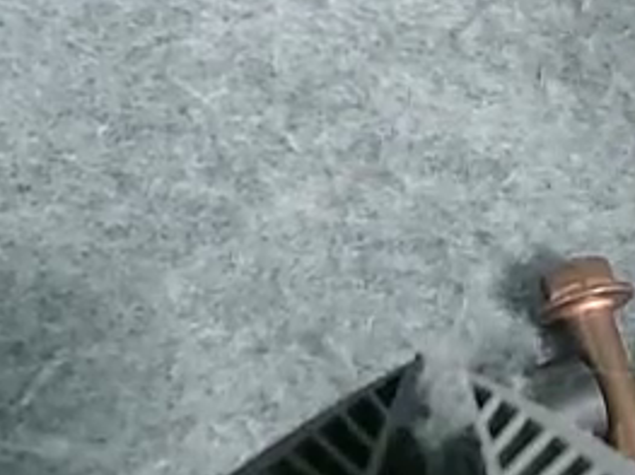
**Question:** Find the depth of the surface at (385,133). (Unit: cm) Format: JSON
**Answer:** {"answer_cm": 23.9}

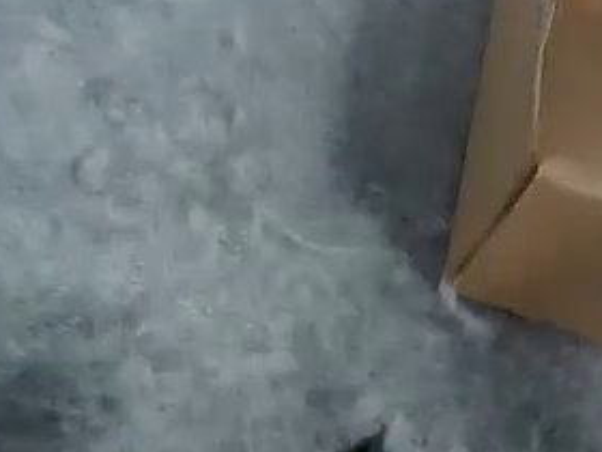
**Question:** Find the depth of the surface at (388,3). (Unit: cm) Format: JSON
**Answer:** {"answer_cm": 26.7}

